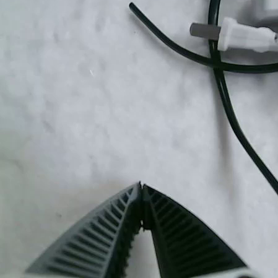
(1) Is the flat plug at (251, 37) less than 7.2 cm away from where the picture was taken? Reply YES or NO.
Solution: NO
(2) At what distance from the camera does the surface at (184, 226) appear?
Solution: Somewhere near 9.8 cm.
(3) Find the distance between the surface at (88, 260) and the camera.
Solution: Around 8.5 cm.
